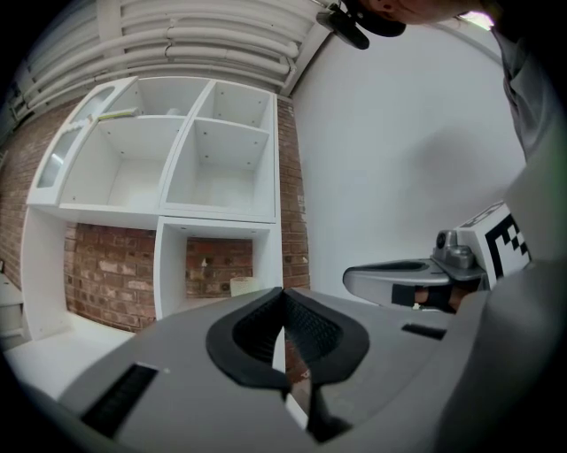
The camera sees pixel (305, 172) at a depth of 0.809 m.
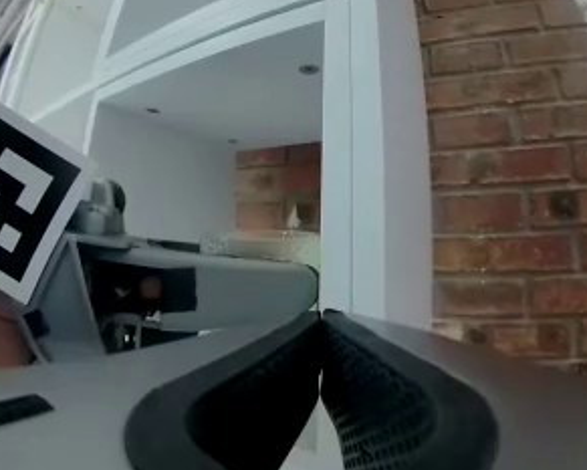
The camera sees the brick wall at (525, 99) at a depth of 0.317 m.
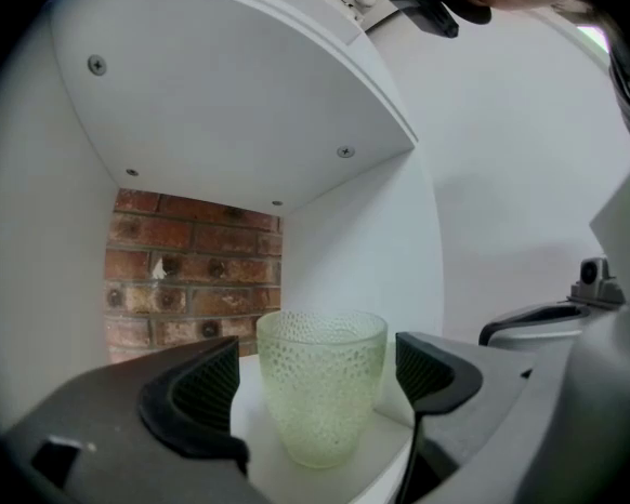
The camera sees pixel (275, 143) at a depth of 0.116 m.
